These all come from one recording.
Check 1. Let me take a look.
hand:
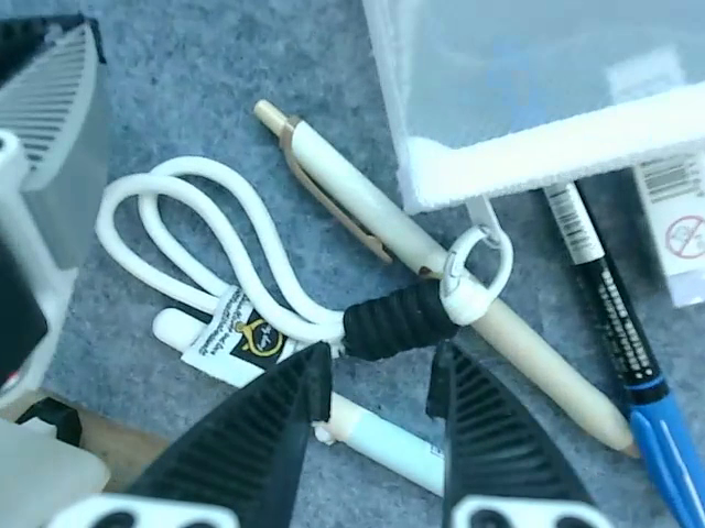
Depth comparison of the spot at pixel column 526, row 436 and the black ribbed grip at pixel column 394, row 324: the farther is the black ribbed grip at pixel column 394, row 324.
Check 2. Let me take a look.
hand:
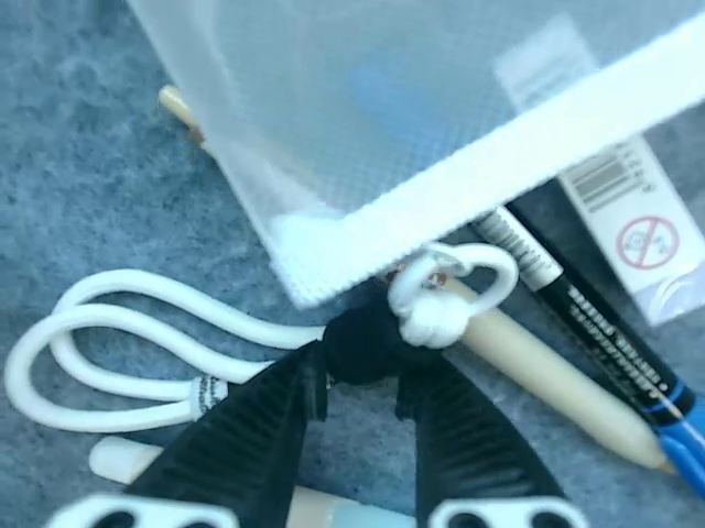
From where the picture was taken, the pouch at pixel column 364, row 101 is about 11.0 cm away.
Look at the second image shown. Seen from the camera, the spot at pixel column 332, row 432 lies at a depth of 13.6 cm.
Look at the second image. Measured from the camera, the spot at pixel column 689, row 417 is 10.6 cm away.
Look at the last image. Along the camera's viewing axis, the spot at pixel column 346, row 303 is 12.6 cm out.
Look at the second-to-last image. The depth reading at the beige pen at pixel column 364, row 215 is 14.8 cm.
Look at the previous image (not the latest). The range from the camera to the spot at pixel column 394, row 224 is 14.5 cm.
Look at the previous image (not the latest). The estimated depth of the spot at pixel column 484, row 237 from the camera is 13.6 cm.
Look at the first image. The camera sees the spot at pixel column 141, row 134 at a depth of 16.1 cm.
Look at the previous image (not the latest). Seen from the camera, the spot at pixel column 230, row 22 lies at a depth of 14.9 cm.
